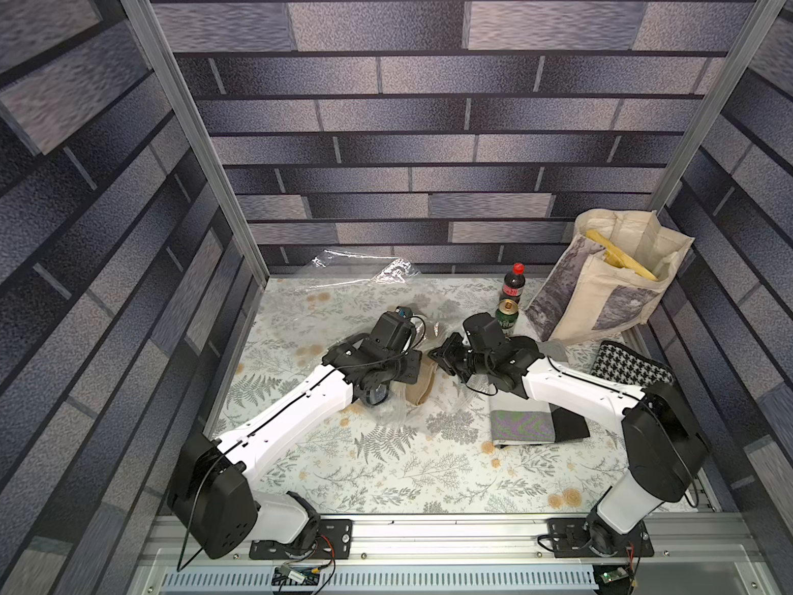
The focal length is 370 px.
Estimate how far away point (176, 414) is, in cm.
84.1
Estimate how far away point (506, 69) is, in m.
0.812
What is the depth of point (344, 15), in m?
0.734
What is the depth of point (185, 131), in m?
0.863
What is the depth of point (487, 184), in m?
1.026
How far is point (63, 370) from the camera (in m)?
0.569
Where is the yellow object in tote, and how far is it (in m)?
(611, 254), 0.933 m
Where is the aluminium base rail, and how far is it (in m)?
(707, 565), 0.763 m
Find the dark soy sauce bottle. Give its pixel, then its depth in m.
(513, 286), 1.077 m
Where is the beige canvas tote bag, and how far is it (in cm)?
(619, 263), 92.0 cm
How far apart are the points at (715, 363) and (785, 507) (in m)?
0.291
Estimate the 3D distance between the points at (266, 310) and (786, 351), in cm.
124.6
